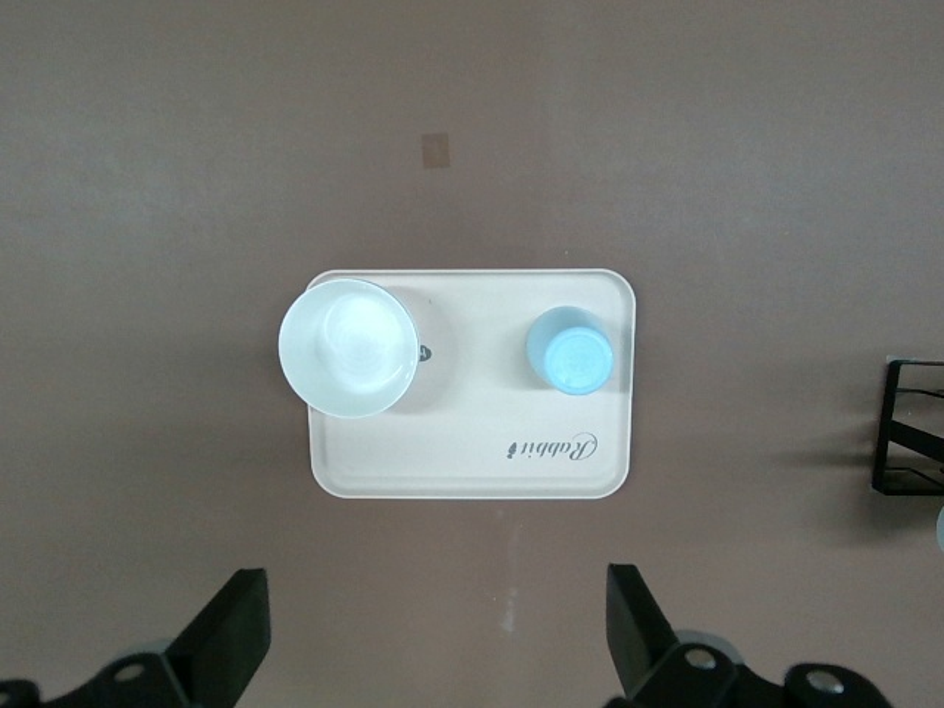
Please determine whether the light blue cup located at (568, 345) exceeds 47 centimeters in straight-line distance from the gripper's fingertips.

No

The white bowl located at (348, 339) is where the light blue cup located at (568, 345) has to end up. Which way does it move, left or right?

Left

